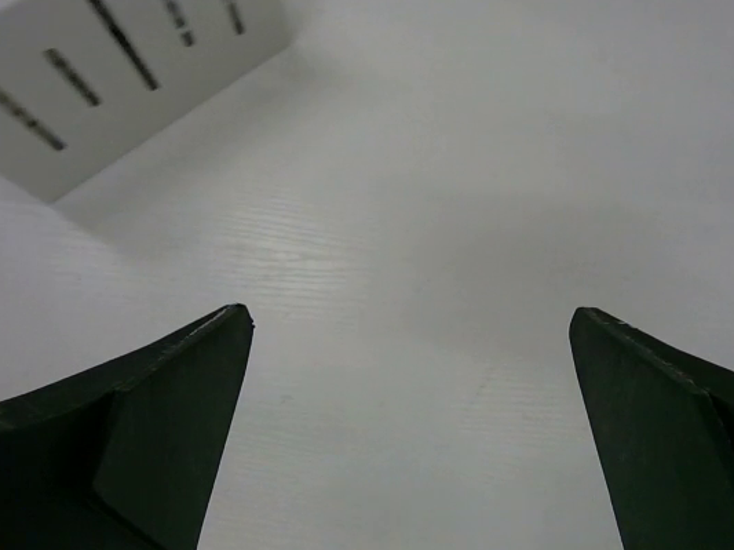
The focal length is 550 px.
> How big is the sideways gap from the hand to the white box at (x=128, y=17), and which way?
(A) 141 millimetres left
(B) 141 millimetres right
A
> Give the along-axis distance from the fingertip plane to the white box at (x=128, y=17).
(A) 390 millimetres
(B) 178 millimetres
B
